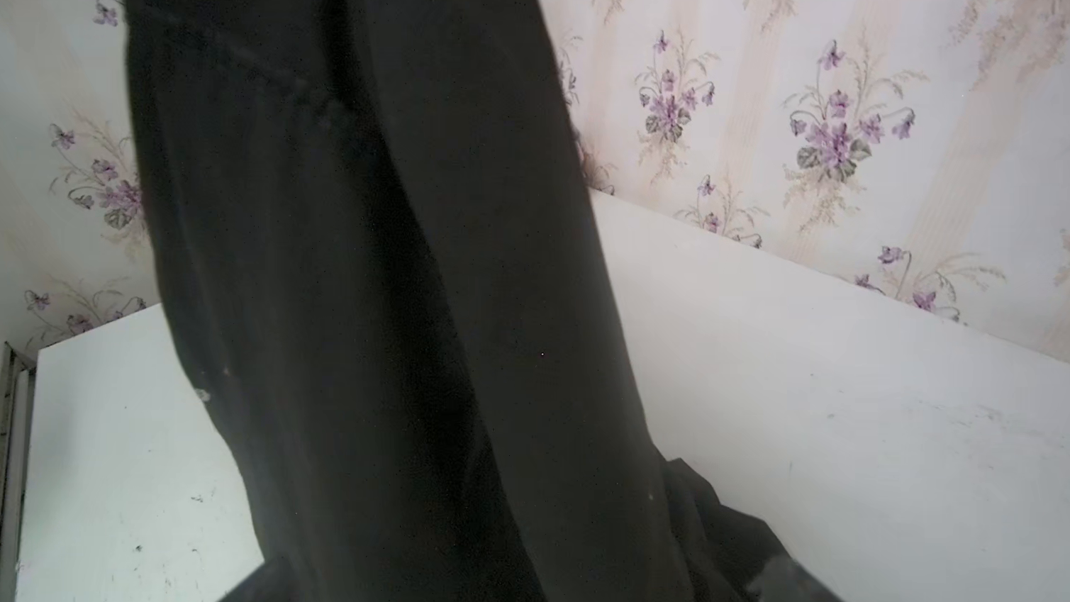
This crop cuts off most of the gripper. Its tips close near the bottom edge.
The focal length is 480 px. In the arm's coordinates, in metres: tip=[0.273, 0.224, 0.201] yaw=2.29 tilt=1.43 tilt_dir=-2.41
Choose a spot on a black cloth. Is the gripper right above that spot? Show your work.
Black cloth: pixel (375, 158)
Where the gripper would land: below the picture
Gap right in the picture ≈ -0.021 m
Gap up in the picture ≈ 0.044 m
Picture right, in the arm's axes = (cos(yaw), sin(yaw)) = (cos(2.29), sin(2.29)) = (-0.659, 0.752)
Picture up, in the arm's axes = (-sin(yaw), cos(yaw)) = (-0.752, -0.659)
Move = gap right × picture right + gap up × picture up = -0.021 × (-0.659, 0.752) + 0.044 × (-0.752, -0.659) = (-0.019, -0.045) m
New position = tip + move = (0.273, 0.224) + (-0.019, -0.045) = (0.254, 0.179) m
Length of the move = √((-0.019)² + (-0.045)²) = 0.049 m
Lined up (within 0.02 m)? 0.049 ≥ 0.02, so no
